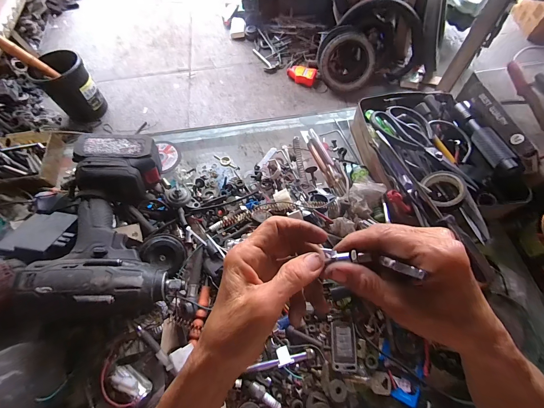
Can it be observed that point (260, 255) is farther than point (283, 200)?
No

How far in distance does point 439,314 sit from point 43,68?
2313 millimetres

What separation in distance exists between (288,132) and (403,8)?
1951 mm

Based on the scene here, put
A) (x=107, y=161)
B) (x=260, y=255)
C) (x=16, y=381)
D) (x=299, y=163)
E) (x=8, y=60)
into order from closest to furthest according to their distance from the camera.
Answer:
(x=260, y=255) < (x=16, y=381) < (x=107, y=161) < (x=299, y=163) < (x=8, y=60)

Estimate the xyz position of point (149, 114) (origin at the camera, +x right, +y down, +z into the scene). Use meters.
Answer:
(-0.843, -0.620, 1.886)

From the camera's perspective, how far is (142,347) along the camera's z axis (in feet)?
1.155

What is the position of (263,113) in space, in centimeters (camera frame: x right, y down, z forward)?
(-5.9, -62.6, 189.8)

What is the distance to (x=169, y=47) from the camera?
7.521ft

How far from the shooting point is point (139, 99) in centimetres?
192.8

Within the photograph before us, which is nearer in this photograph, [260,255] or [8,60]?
[260,255]

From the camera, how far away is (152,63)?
2.197 metres

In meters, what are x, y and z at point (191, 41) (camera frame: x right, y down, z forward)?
(-0.670, -1.358, 2.289)

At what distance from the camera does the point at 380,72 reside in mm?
2129

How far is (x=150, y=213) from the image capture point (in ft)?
1.482

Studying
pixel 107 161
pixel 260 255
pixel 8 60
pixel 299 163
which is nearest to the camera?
pixel 260 255

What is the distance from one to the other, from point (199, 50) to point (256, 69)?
0.541m

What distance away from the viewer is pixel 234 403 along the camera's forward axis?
13.37 inches

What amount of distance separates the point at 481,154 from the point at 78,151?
0.602 m

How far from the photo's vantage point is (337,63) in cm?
212.3

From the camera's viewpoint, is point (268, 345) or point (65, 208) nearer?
point (268, 345)

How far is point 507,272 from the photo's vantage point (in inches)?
15.67

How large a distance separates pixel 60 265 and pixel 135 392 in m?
0.170

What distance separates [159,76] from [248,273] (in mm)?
2271
